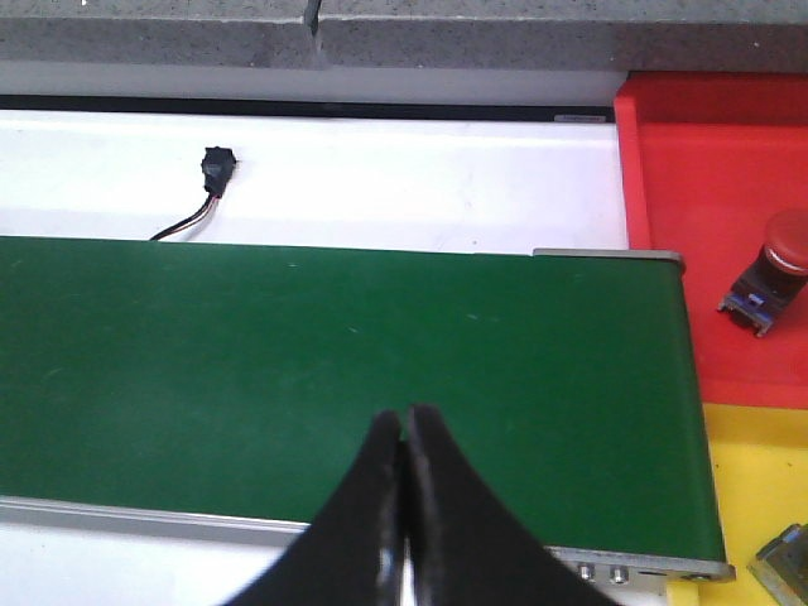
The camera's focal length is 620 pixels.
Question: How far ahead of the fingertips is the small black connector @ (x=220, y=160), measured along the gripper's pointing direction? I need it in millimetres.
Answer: I'd say 376mm.

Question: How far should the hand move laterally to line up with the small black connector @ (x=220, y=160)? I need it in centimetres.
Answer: 14.1cm to the left, roughly.

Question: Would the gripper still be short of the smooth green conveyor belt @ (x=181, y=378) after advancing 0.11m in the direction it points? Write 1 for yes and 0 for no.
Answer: 1

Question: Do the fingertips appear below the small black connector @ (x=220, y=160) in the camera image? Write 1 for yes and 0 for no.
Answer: 1.

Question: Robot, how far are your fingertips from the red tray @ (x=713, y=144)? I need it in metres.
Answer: About 0.422m straight-line.

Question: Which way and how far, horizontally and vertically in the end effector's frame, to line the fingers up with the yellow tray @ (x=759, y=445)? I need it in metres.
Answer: To center the yellow tray @ (x=759, y=445) on the tool axis, the gripper moves 0.188m to the right and 0.125m down.

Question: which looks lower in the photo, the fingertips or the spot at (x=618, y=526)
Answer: In the photo, the spot at (x=618, y=526) appears lower than the fingertips.

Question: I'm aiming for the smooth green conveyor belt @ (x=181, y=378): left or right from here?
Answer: Easy: left.

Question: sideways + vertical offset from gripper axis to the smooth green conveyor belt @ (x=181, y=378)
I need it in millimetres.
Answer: The gripper should go 115mm to the left and 82mm down.

